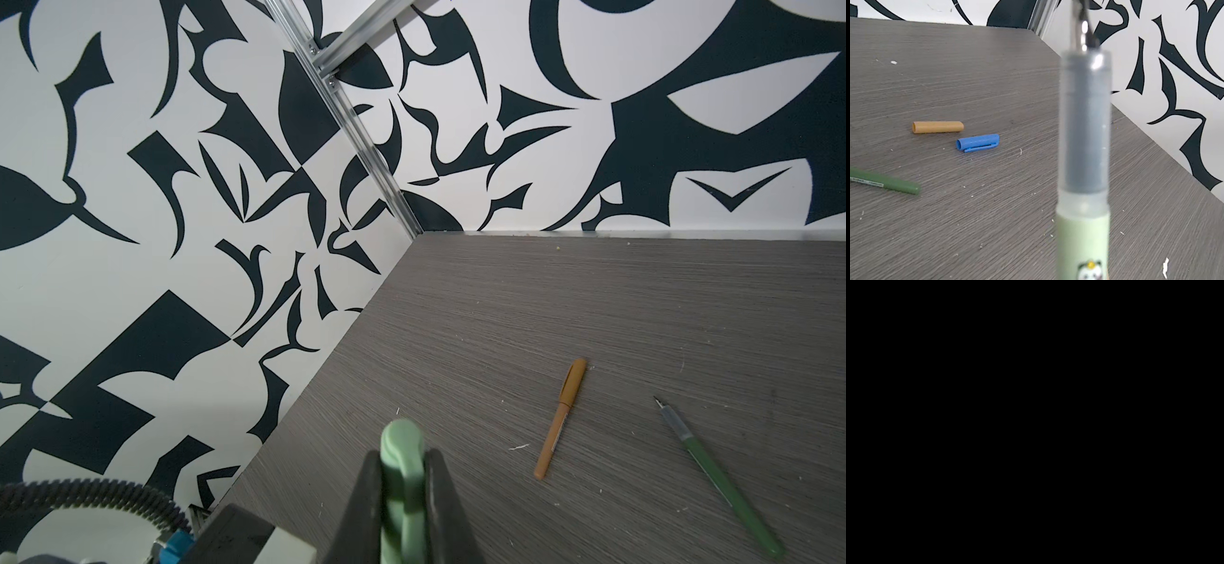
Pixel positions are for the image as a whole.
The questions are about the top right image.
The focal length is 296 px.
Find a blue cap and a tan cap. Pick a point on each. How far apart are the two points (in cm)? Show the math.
Blue cap: pixel (978, 143), depth: about 37.6 cm
Tan cap: pixel (939, 127), depth: about 36.0 cm
Difference in the image plane: about 4.6 cm
Depth difference = 37.6 - 36.0 = 1.6 cm
Total distance = sqrt(difference in the image plane^2 + depth difference^2) = sqrt(4.6^2 + 1.6^2) = 4.9 cm
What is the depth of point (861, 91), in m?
0.354
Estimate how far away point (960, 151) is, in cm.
36.3
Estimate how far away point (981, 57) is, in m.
0.538
